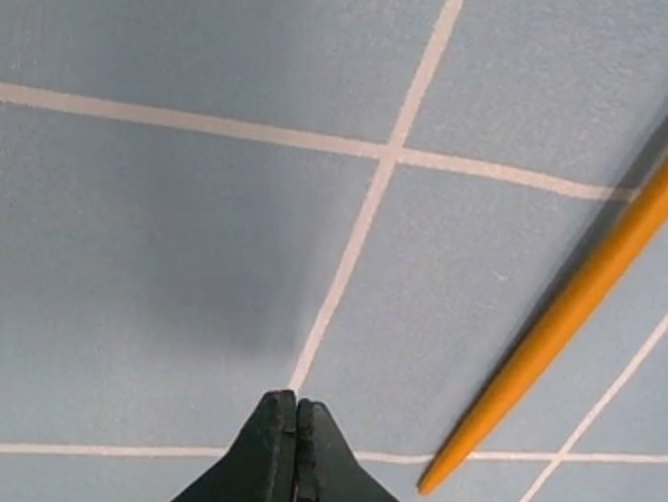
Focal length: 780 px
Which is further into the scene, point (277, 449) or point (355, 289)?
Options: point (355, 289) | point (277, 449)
point (355, 289)
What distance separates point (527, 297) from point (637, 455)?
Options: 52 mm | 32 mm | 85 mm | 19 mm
85 mm
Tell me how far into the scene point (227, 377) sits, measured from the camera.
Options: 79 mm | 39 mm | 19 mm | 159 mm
159 mm
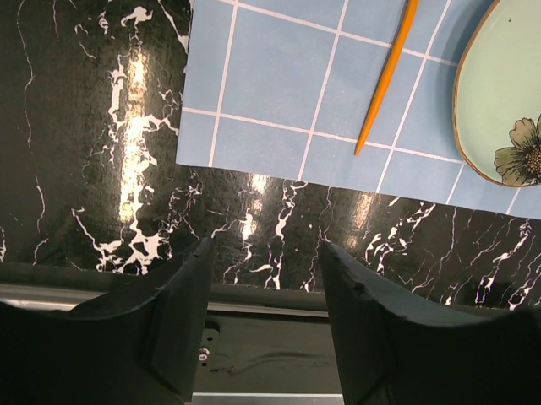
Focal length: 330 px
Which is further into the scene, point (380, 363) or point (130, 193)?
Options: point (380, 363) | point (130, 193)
point (130, 193)
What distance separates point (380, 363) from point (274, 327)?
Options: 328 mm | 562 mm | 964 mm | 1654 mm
328 mm
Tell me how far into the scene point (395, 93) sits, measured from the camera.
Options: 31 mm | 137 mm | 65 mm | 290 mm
290 mm
